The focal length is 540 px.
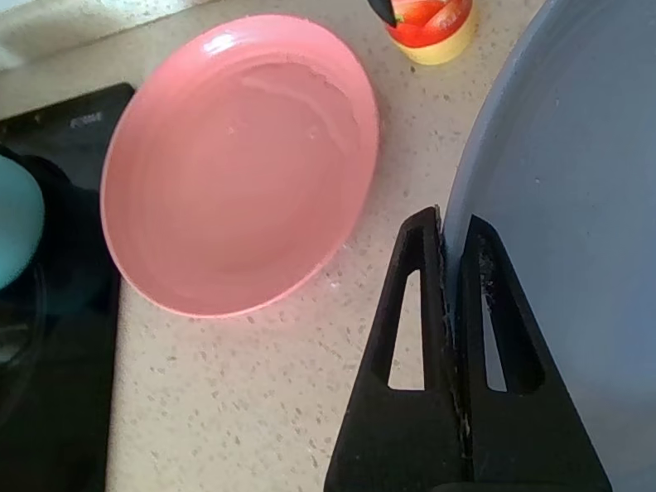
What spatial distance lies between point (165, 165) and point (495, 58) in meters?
0.243

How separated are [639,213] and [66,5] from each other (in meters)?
0.446

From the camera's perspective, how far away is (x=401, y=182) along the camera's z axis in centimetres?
32.3

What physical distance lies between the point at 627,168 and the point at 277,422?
236 mm

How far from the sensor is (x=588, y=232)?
16.1 cm

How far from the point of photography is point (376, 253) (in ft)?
1.042

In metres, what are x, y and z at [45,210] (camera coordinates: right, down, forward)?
(-0.218, -0.027, 0.443)

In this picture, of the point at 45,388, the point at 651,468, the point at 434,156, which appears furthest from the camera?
the point at 45,388

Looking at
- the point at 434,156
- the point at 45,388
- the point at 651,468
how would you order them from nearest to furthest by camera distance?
1. the point at 651,468
2. the point at 434,156
3. the point at 45,388

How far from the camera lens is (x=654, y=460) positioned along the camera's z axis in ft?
0.592

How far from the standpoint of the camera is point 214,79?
0.404 meters

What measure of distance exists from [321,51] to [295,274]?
0.147 m

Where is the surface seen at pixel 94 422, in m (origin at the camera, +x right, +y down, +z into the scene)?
(-0.151, 0.116, 0.368)

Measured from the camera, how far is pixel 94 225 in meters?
0.419

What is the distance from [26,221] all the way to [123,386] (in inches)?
5.79

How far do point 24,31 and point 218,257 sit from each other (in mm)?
273

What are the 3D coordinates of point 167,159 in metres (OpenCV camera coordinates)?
(-0.115, -0.063, 0.408)

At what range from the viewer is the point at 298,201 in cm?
35.1

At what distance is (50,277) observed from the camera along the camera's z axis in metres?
0.422

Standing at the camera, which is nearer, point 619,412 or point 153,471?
point 619,412

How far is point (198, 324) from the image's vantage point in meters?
0.358

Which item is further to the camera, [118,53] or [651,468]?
[118,53]

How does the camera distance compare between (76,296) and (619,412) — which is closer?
(619,412)
